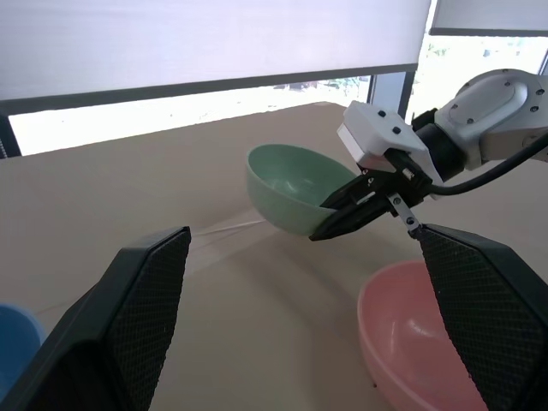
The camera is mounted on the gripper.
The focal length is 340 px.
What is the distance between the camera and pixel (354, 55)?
It's 44.9 in away.
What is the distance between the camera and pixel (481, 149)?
It's 10.2 in away.
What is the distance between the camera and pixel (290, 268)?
It's 13.5 in away.
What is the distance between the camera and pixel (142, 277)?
It's 2.7 in away.
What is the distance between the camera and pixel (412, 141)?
It's 8.8 in away.
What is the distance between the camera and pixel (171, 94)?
It's 34.3 in away.
